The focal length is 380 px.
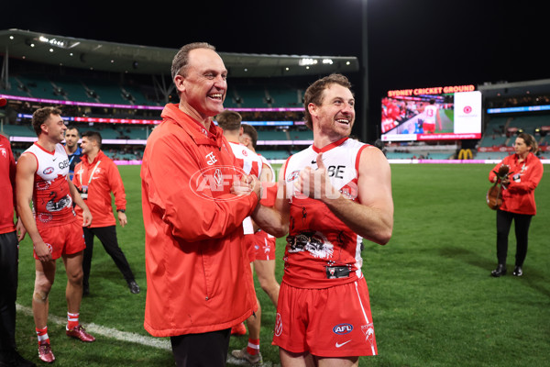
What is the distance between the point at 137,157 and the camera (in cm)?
6009

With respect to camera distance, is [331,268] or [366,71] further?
[366,71]

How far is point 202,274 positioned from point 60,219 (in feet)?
9.93

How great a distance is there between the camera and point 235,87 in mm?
74750

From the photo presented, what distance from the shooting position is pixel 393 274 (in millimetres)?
6379

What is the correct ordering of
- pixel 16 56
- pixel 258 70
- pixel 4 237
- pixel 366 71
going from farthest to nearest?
1. pixel 258 70
2. pixel 16 56
3. pixel 366 71
4. pixel 4 237

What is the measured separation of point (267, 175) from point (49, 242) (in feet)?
9.56

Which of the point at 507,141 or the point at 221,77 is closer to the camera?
the point at 221,77

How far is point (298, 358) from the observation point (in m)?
2.14

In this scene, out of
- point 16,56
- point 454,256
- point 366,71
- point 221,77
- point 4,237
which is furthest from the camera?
point 16,56

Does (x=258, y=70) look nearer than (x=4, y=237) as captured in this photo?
No

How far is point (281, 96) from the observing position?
74.1 m

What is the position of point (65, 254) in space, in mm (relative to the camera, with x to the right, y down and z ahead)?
(-2277, 772, 4109)

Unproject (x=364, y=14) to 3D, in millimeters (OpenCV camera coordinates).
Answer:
(3931, -7438, 16625)

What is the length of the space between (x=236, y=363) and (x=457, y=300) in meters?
3.28

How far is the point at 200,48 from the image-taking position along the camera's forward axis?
1.96m

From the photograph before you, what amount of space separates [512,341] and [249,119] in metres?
71.3

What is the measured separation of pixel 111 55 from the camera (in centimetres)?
5416

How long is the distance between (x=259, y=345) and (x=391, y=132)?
63409mm

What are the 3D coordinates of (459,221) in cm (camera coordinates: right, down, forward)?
(535, 110, 1095)

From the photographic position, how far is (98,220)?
5.55 meters

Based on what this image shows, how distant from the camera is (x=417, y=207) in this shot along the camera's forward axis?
13.4 m

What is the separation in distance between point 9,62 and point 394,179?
60.7 metres
